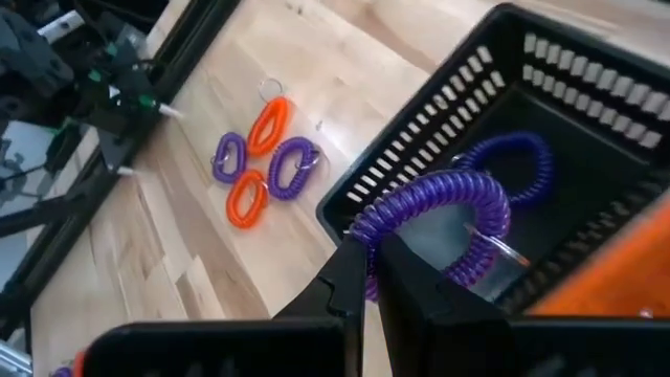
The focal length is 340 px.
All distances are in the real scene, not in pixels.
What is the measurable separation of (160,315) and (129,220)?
0.151 meters

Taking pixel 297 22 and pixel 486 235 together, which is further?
pixel 297 22

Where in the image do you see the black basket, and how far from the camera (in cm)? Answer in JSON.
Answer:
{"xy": [545, 115], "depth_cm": 19.5}

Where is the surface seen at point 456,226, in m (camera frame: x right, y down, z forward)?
(0.071, 0.022, 0.209)

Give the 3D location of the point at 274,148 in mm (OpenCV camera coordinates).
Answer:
(-62, -39, 318)

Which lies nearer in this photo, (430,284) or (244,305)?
(430,284)

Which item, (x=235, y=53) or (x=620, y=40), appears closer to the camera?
(x=620, y=40)

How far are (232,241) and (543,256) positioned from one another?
25.2 centimetres

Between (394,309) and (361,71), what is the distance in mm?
243

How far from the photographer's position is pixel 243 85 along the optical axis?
14.61 inches

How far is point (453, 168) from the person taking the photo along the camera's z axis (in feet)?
0.708

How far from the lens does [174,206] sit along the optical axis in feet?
1.273

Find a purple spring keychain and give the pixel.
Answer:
(446, 214)

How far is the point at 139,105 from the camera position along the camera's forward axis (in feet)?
1.426

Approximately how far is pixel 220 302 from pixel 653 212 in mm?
306

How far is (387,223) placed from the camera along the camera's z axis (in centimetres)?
10.1

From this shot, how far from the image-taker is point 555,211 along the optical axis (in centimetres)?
18.3

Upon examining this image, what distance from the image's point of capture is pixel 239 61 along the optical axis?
38.8 cm

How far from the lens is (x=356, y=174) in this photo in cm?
19.9
